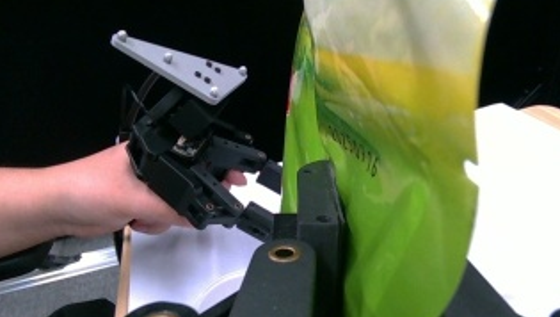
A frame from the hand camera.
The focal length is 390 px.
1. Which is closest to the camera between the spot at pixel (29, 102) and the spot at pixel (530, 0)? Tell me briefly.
Should be the spot at pixel (29, 102).
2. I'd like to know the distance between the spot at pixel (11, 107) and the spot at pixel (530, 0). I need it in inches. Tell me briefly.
~57.0 inches
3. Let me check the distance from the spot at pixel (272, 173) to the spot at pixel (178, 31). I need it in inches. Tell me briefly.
27.1 inches or so.
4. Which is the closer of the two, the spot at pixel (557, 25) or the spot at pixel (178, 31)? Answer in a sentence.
I'd say the spot at pixel (178, 31).
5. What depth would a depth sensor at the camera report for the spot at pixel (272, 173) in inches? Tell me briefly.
Maybe 13.0 inches.
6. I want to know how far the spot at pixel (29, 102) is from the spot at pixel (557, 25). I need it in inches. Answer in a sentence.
I get 58.6 inches.
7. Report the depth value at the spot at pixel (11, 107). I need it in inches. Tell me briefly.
About 37.1 inches from the camera.
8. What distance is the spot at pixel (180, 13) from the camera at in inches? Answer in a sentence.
That's 35.0 inches.
